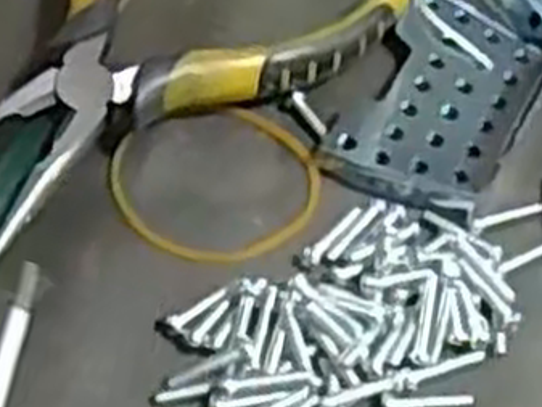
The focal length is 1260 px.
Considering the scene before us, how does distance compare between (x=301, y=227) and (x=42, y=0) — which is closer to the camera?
(x=301, y=227)

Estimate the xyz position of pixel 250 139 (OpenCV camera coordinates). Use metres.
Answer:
(-0.006, -0.018, 0.353)

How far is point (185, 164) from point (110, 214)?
2.6 cm

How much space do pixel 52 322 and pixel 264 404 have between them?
5.7cm

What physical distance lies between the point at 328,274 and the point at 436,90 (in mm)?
67

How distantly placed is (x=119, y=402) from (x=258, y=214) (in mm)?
65

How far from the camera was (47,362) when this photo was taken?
12.20 inches

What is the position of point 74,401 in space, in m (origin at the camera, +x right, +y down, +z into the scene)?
(-0.047, 0.048, 0.306)

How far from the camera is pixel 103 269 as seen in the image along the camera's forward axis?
32.7cm

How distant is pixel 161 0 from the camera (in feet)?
1.238

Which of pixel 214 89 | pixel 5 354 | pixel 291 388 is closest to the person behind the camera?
pixel 5 354

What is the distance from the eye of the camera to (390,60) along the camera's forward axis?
1.208ft

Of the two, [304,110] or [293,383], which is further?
[304,110]

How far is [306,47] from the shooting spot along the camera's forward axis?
0.351m

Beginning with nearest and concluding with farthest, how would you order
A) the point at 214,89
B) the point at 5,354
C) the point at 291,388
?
the point at 5,354, the point at 291,388, the point at 214,89

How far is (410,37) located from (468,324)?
9.2 cm

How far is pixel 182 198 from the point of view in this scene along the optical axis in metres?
0.342

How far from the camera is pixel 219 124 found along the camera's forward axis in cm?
35.5

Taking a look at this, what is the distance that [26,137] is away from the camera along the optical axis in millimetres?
329

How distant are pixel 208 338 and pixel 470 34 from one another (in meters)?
0.126

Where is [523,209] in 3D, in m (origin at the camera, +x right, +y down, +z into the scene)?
(0.069, 0.002, 0.349)

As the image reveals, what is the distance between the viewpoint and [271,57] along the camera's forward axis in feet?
1.137
